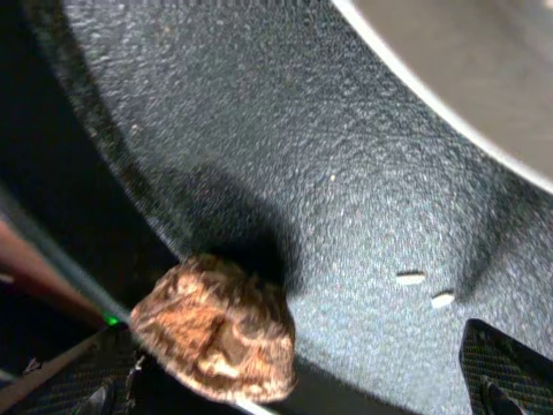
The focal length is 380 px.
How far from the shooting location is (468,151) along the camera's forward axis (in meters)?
0.068

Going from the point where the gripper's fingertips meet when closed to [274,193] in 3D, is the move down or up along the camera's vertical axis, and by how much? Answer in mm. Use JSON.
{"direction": "up", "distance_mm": 37}

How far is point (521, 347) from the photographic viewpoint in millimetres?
72

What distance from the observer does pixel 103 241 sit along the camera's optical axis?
0.101 metres

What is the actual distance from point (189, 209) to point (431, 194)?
0.194 feet

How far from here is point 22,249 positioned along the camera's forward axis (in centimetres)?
13.5

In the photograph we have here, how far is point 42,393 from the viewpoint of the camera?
0.065m

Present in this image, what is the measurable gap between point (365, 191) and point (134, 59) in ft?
0.175

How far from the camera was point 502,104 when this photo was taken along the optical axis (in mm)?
57

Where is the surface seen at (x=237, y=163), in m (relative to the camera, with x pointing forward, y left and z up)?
(0.084, 0.008, 0.010)

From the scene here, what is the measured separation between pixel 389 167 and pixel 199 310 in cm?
5.8

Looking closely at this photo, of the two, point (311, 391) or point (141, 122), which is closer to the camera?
point (141, 122)

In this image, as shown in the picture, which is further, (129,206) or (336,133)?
(129,206)

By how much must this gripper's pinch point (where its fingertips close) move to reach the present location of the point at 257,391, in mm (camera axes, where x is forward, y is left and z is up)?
(11, 11, -18)

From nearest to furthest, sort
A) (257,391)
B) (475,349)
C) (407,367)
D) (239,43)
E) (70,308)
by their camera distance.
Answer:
(239,43) → (475,349) → (257,391) → (407,367) → (70,308)

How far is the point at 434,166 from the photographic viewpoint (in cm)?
7.2

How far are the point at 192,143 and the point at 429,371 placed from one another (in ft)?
0.358

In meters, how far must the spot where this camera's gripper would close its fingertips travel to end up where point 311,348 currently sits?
0.042

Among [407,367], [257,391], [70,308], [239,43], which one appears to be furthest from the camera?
[70,308]

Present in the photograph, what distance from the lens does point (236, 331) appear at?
9.0 cm

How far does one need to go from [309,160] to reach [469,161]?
0.103 ft

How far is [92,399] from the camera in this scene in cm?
8.1

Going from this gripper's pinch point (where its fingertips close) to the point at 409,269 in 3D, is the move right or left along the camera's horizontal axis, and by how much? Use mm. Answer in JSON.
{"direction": "right", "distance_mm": 29}

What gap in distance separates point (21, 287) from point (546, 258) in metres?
0.182

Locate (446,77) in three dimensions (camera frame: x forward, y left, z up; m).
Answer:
(0.056, -0.026, 0.020)

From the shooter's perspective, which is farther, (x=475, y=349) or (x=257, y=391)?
(x=257, y=391)

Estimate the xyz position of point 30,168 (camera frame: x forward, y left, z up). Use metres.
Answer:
(0.087, 0.055, 0.009)
